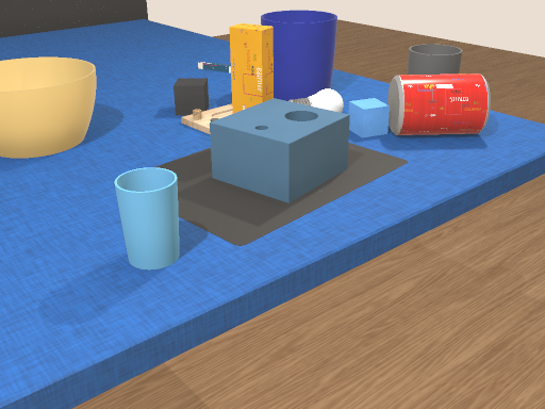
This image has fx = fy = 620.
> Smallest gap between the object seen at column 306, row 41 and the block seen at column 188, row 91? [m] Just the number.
0.086
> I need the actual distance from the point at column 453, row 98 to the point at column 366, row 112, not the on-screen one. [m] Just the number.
0.104
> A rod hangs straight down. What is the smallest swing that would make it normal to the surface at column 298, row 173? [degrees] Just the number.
90
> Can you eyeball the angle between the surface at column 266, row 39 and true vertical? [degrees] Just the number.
0
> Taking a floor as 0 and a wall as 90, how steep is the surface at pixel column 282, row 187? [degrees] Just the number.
90
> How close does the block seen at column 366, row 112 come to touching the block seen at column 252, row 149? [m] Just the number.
0.096
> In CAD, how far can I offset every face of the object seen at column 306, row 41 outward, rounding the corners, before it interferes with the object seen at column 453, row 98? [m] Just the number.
0.121
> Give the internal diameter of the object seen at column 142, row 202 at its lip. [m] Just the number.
0.045
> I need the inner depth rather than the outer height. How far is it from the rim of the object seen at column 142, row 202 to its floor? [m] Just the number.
0.068
